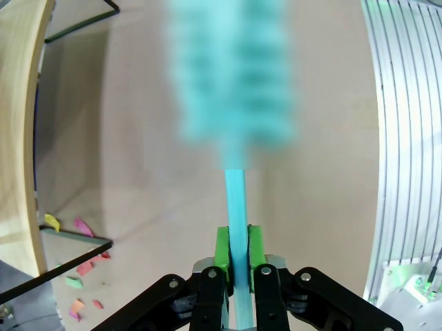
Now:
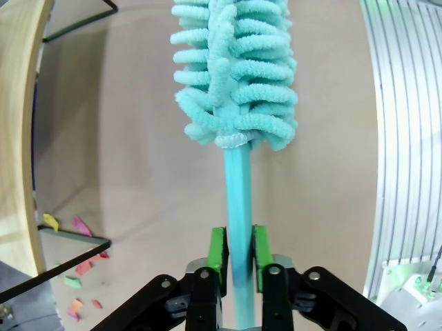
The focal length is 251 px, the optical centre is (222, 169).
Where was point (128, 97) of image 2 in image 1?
[129, 98]
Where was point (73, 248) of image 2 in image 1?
[75, 248]
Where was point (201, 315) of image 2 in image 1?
[206, 315]
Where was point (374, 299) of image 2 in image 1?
[375, 300]
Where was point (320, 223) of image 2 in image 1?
[322, 223]
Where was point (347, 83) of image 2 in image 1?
[348, 84]
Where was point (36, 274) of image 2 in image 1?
[37, 275]
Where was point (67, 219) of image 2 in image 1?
[68, 220]
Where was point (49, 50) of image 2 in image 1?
[50, 51]
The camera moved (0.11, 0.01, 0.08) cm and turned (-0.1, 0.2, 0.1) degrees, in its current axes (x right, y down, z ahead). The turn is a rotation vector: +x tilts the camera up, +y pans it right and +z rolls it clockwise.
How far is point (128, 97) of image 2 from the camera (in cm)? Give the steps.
In image 1: (129, 98)
Lens distortion: too large to triangulate
Estimated depth ≈ 35.3 cm
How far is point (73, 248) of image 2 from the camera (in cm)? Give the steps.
In image 1: (75, 248)
Lens distortion: too large to triangulate
Estimated depth ≈ 39.2 cm
